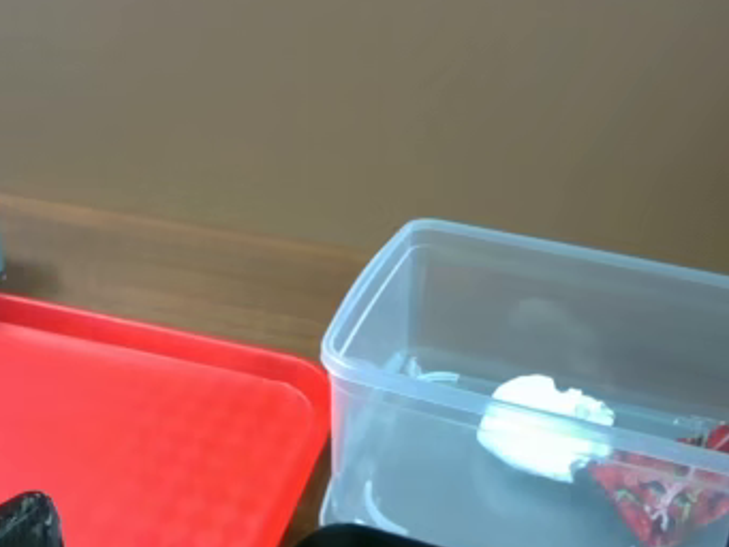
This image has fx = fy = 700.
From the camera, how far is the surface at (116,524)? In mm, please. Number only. 326
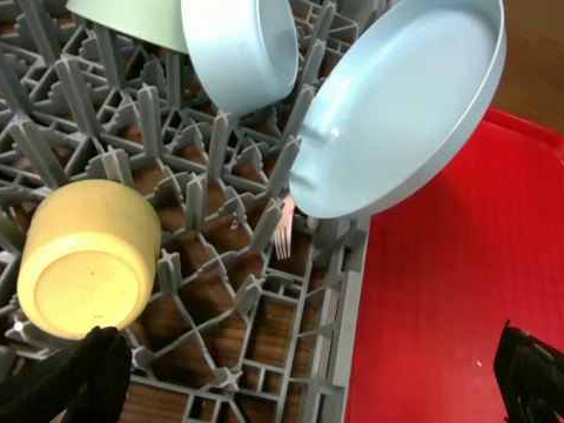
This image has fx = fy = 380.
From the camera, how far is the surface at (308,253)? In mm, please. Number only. 334
